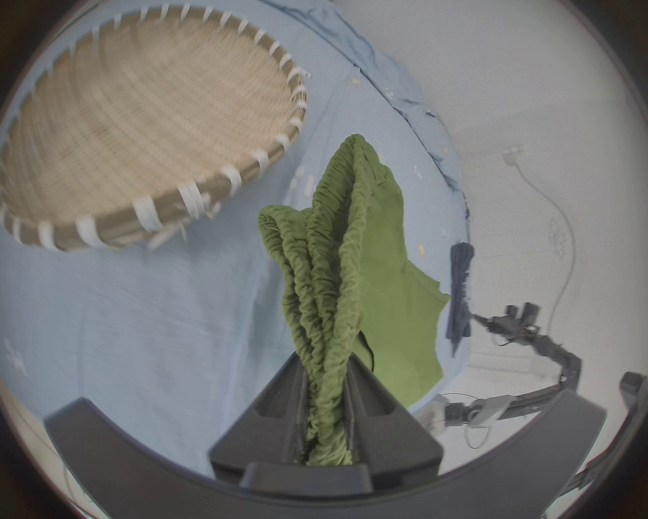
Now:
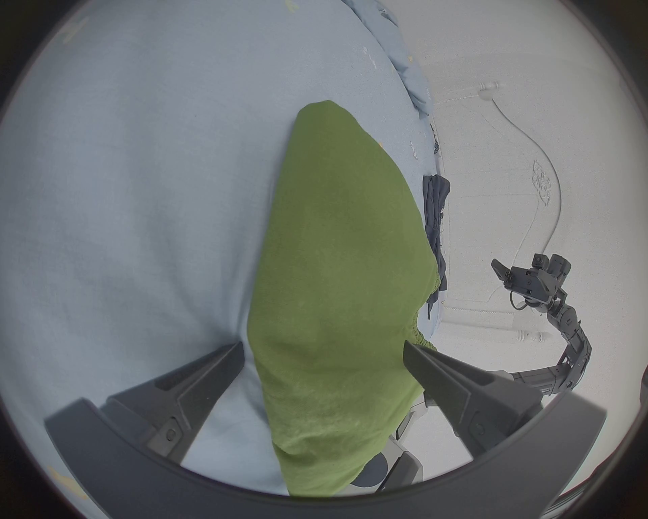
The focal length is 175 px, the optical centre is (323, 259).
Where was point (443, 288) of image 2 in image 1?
[468, 334]
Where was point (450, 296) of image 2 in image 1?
[475, 343]
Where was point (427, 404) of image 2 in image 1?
[447, 423]
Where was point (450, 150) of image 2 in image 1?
[479, 214]
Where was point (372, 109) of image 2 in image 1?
[418, 221]
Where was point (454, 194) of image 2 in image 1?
[482, 254]
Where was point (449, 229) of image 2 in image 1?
[477, 284]
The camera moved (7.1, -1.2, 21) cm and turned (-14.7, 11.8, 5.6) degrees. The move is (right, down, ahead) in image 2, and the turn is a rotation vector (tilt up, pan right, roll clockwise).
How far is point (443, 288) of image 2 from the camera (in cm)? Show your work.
Same point in image 1: (468, 334)
Lens distortion: too large to triangulate
Estimated depth ≈ 61.0 cm
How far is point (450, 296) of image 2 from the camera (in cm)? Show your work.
Same point in image 1: (475, 343)
Lens distortion: too large to triangulate
Estimated depth ≈ 71.3 cm
